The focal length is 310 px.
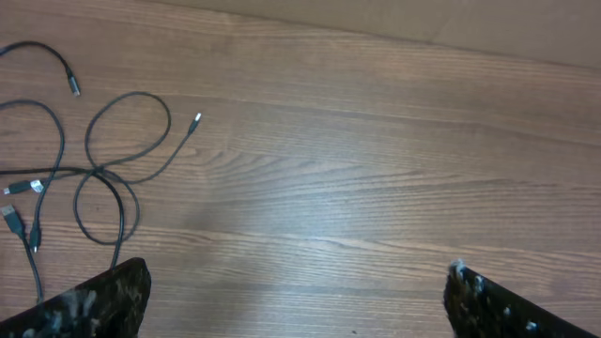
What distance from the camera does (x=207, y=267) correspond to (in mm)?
435

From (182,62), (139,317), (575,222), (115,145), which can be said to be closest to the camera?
(139,317)

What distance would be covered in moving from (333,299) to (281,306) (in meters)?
0.078

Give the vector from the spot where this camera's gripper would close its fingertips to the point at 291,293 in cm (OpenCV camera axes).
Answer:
(-1.3, 14.7, 34.8)

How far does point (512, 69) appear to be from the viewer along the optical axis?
599mm

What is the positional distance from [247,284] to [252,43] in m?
0.395

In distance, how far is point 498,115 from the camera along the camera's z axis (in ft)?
1.863

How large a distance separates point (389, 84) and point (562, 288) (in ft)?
1.478

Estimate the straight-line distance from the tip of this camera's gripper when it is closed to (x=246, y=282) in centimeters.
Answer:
37.4

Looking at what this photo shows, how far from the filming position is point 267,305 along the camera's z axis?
43.5 cm

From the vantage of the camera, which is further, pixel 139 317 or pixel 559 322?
pixel 139 317

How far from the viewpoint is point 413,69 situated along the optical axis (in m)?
0.565

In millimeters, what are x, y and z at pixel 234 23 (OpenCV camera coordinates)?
(-118, -258, 533)

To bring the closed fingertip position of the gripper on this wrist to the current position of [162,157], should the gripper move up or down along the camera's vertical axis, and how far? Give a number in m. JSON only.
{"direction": "up", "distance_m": 0.053}

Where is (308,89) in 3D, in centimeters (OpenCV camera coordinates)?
(1.2, -13.7, 52.4)

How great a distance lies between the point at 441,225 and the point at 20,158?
25.49 inches

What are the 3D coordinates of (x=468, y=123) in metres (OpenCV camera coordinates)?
(0.304, -0.084, 0.554)

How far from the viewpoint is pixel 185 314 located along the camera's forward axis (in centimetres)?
41.7

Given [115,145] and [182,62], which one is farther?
[182,62]

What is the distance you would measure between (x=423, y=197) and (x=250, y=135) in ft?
0.998

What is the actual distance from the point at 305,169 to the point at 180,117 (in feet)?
0.700

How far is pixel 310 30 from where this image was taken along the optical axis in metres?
0.552

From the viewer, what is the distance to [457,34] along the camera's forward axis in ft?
1.830

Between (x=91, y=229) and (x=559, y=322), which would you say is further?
(x=91, y=229)

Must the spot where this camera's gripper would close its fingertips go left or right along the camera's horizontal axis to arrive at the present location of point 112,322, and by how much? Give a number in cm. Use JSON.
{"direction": "left", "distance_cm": 5.0}

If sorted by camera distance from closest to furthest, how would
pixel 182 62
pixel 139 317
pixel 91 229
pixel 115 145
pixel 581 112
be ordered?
pixel 139 317 → pixel 91 229 → pixel 115 145 → pixel 182 62 → pixel 581 112

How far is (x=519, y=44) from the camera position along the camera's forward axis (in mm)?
573
